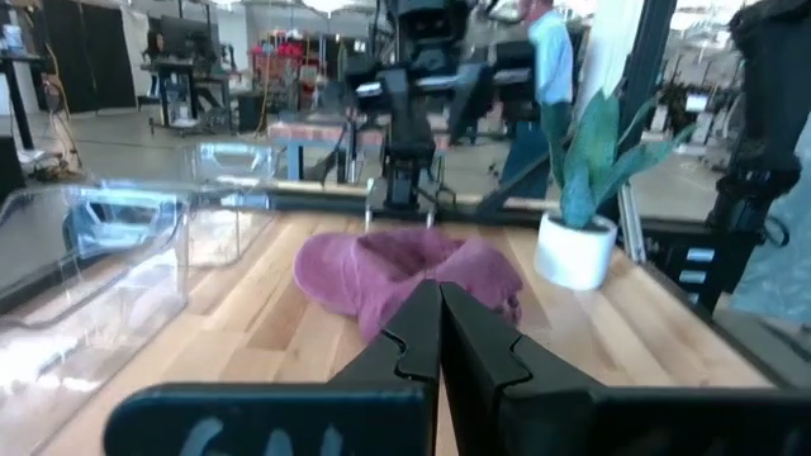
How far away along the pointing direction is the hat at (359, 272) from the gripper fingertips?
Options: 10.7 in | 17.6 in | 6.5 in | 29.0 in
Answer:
10.7 in
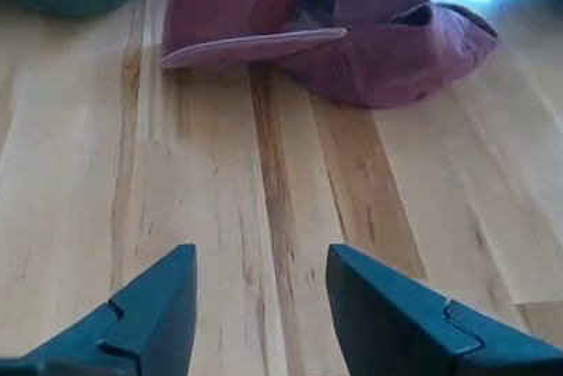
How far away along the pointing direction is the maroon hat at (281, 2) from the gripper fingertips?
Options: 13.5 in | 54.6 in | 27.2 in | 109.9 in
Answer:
13.5 in
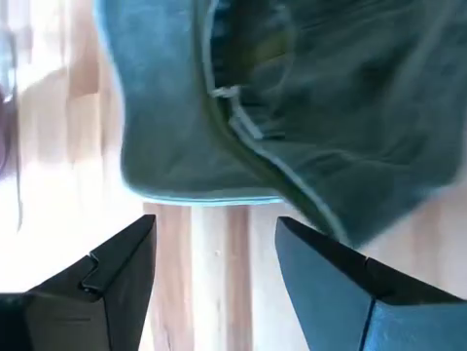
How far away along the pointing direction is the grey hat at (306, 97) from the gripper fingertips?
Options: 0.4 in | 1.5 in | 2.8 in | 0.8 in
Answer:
2.8 in
